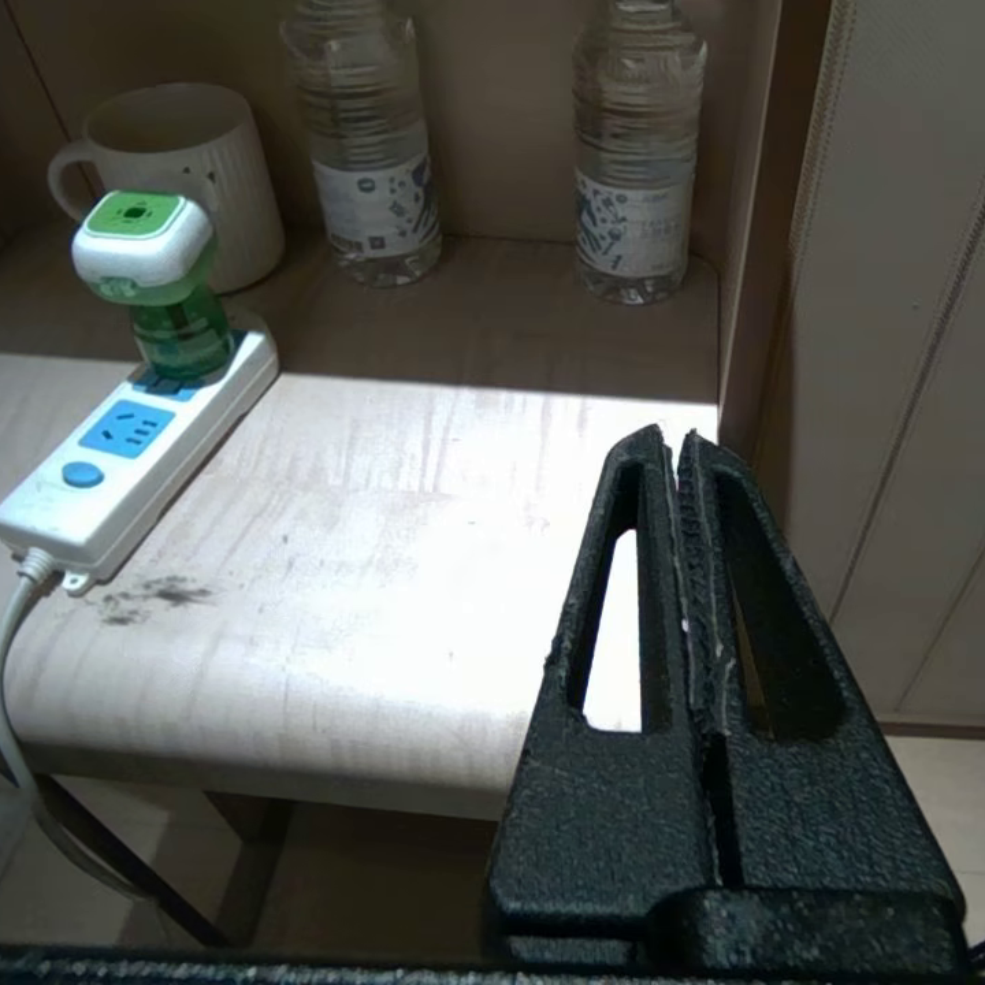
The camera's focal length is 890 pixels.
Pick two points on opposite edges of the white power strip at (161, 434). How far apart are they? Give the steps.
Physical span ≈ 15.9 cm
Opposite edges: (45, 551), (264, 331)
Apparent span = sqrt((264 - 45)^2 + (551 - 331)^2) = 310 px
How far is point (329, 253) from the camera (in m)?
0.57
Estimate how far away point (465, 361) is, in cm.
50.6
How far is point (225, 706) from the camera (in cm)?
37.8
